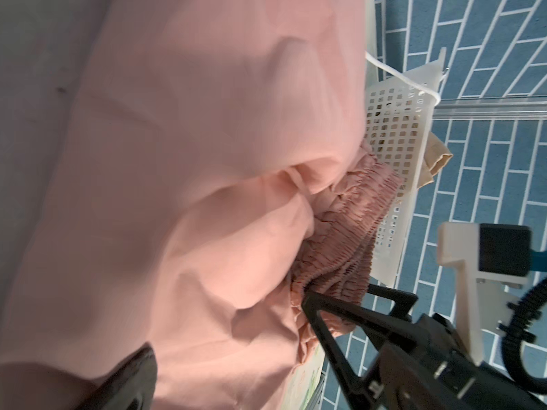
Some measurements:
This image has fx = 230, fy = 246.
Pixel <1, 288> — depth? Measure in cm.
5.9 cm.
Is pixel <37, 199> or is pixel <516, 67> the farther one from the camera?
Pixel <516, 67>.
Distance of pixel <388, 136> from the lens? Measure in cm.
36.6 cm.
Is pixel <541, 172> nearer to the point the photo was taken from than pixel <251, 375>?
No.
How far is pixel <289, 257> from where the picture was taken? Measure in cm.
15.8 cm.
